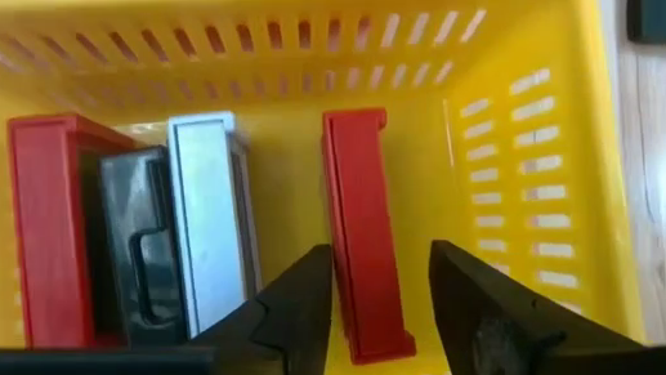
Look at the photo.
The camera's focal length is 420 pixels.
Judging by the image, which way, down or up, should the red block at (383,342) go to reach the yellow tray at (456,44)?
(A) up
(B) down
A
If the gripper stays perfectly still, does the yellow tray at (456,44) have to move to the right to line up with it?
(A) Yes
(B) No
B
